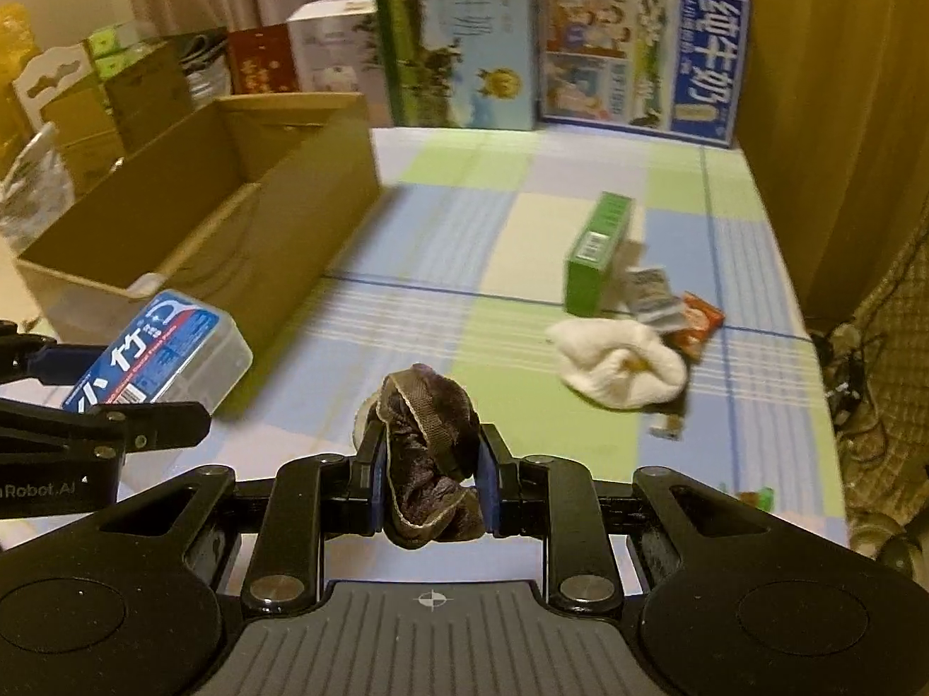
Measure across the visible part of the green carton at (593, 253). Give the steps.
Physical size ≈ 3.5 cm
Opposite edges: (572, 245), (613, 261)
Apparent size = √((613 - 572)² + (261 - 245)²) = 44 px
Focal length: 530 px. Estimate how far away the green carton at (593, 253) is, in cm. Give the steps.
Depth = focal length × physical size / apparent size = 530 × 3.5 / 44 = 42.2 cm
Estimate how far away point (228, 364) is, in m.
0.211
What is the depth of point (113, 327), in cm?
35.3
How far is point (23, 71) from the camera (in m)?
1.104
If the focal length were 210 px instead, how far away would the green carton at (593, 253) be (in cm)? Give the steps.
Depth = focal length × physical size / apparent size = 210 × 3.5 / 44 = 16.7 cm
